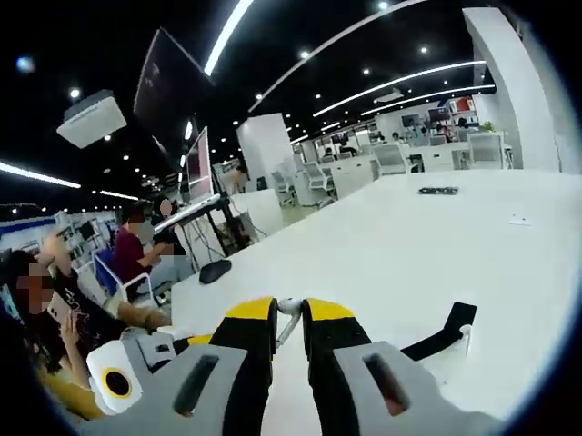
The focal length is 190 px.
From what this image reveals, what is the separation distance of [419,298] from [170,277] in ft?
5.855

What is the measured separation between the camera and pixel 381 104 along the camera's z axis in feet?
13.543

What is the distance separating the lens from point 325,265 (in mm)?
371

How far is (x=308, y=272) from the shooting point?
1.205 ft

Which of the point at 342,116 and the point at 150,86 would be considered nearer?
the point at 150,86

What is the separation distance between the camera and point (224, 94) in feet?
10.160

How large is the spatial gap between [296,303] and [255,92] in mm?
4262

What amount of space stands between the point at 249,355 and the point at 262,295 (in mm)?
294

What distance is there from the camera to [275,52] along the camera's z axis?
86.57 inches

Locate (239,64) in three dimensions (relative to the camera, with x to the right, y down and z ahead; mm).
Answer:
(-798, -2444, 2290)

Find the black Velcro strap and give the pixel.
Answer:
(441, 338)

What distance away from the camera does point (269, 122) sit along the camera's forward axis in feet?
14.424

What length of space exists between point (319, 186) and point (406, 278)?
10.326 feet

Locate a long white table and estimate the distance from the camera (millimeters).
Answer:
[391, 245], 350 millimeters

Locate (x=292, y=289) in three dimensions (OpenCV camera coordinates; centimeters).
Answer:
(0.5, 13.1, 32.8)

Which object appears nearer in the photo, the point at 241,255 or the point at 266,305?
the point at 266,305

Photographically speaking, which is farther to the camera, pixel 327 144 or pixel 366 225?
pixel 327 144

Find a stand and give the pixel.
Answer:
(223, 221)

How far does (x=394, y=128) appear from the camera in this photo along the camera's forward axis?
4.189 meters

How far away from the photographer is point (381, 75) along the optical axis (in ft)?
10.512

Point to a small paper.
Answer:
(521, 220)
